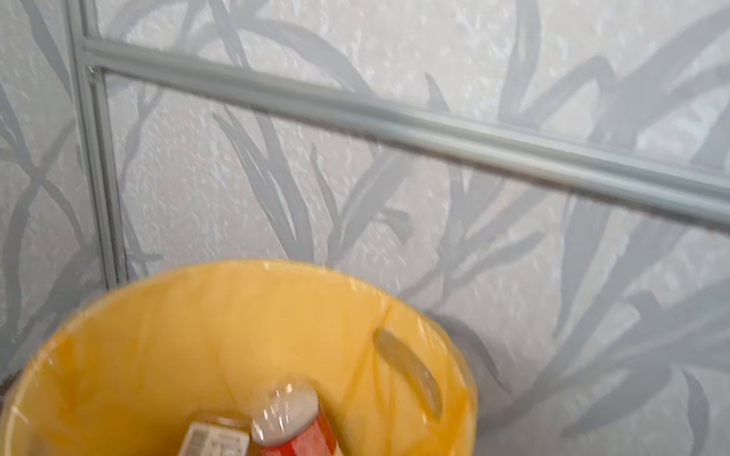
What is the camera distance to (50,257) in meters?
0.75

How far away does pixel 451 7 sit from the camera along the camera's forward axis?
48.6 cm

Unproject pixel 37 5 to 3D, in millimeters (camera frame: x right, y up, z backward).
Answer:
(-440, 278, -645)

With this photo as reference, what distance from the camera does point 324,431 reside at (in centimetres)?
41.5

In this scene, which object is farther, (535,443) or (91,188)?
(91,188)

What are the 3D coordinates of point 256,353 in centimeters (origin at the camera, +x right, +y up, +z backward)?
(-9.9, -10.5, -43.7)

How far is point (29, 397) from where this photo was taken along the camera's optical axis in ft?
0.85

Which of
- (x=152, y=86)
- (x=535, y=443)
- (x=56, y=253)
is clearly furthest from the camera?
(x=56, y=253)

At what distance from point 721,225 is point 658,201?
0.205ft

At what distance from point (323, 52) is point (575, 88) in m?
0.26

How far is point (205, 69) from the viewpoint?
619 millimetres

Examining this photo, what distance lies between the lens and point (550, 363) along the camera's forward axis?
557mm

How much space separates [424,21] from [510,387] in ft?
1.26

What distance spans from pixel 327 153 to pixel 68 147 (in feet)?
1.42

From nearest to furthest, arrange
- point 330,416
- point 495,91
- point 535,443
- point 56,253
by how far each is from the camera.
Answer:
point 330,416, point 495,91, point 535,443, point 56,253

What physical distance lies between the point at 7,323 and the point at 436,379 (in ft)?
2.29

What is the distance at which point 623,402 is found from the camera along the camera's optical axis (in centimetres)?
53.4

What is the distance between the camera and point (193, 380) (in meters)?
0.42

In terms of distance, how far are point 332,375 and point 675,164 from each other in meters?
0.33

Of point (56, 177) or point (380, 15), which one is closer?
point (380, 15)

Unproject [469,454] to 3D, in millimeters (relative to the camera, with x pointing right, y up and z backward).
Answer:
(53, -110, -261)

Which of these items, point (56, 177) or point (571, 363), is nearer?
point (571, 363)

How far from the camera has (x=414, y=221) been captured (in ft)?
1.89
